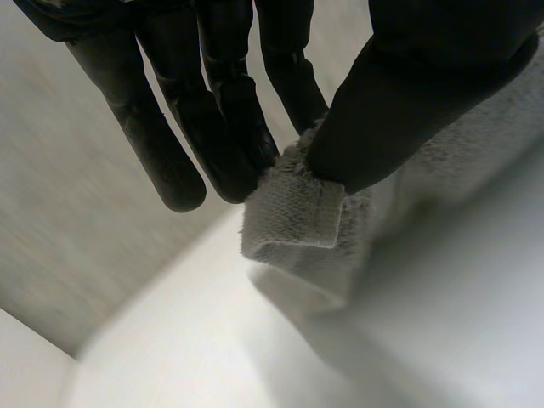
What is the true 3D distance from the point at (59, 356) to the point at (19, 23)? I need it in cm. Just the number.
56.8
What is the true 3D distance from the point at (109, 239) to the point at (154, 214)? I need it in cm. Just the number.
9.4
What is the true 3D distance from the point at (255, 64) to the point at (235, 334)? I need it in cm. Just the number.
54.3
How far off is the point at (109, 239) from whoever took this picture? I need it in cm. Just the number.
63.3
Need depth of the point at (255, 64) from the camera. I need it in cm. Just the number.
68.9
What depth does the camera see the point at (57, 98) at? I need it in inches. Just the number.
22.3
